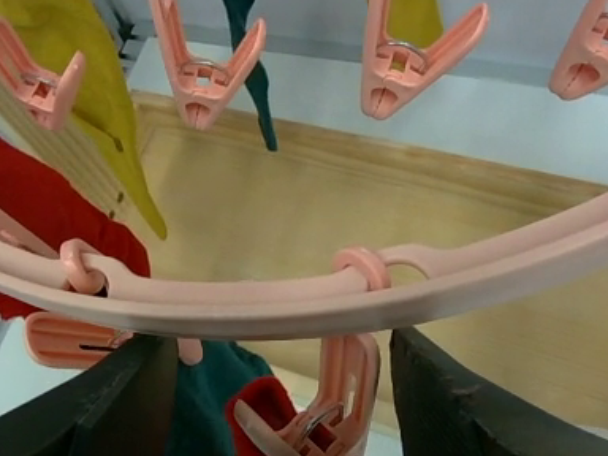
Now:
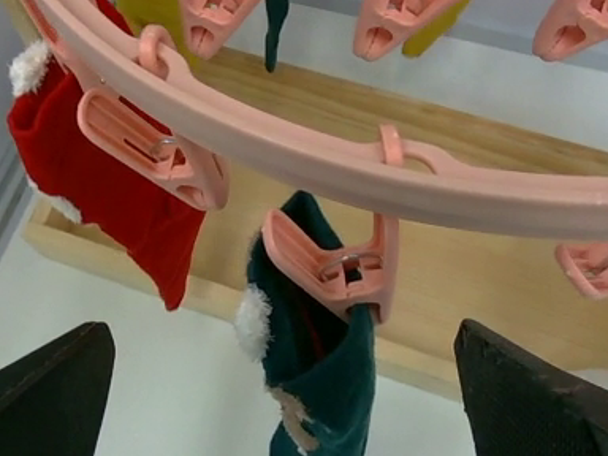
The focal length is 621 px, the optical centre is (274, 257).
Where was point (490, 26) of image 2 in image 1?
[484, 60]
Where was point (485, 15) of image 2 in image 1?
[477, 49]
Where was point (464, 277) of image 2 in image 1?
[459, 326]
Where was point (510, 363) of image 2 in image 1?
on the gripper
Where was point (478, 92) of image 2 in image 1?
[473, 129]
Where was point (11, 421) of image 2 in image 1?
on the gripper
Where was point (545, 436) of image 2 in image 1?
on the gripper
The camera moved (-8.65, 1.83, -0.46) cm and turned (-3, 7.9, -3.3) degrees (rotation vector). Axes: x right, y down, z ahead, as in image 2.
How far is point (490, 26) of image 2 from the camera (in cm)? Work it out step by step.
Same point in image 1: (484, 60)
Lens distortion: small
With the camera's turn undone = (484, 60) rotated by (3, -7.9, 3.3) degrees = (407, 42)
Shift in x = 407 - 490 = -83 px
Pixels from centre = 407 - 274 = 133 px
Depth = (focal length * move right - pixels from centre * move ahead) / shift = (621 * (-8.65) - 133 * (-0.46)) / (-83) = (-5371.65 - (-61.18)) / (-83) = -5310.47 / (-83) = 64.0 cm
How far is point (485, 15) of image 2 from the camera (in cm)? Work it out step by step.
Same point in image 1: (477, 49)
Lens distortion: small
With the camera's turn undone = (477, 49) rotated by (3, -7.9, 3.3) degrees = (401, 30)
Shift in x = 401 - 485 = -84 px
Pixels from centre = 401 - 274 = 127 px
Depth = (focal length * move right - pixels from centre * move ahead) / shift = (621 * (-8.65) - 127 * (-0.46)) / (-84) = (-5371.65 - (-58.42)) / (-84) = -5313.23 / (-84) = 63.3 cm
